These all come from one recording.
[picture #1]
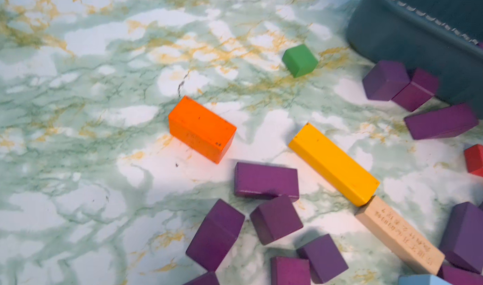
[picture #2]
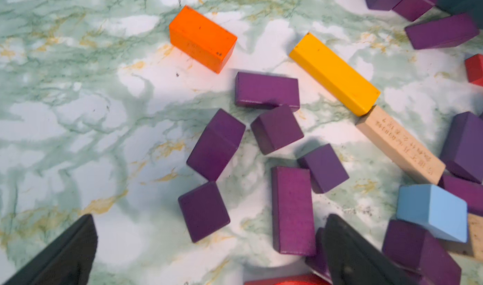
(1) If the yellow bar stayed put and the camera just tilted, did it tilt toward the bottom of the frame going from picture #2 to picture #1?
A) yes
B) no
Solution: B
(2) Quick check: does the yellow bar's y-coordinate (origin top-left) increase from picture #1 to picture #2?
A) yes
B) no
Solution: B
